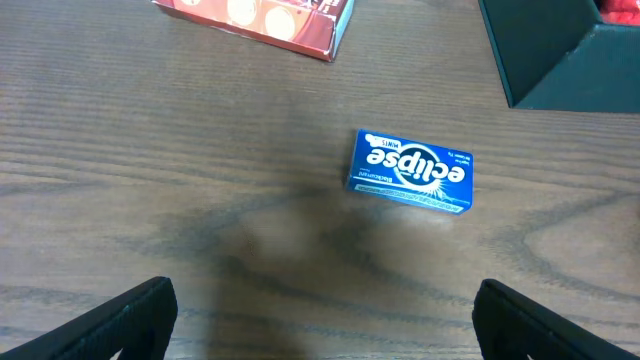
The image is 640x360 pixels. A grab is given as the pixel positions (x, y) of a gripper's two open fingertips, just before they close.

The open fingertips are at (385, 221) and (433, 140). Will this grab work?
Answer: Yes

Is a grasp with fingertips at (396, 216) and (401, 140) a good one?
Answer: Yes

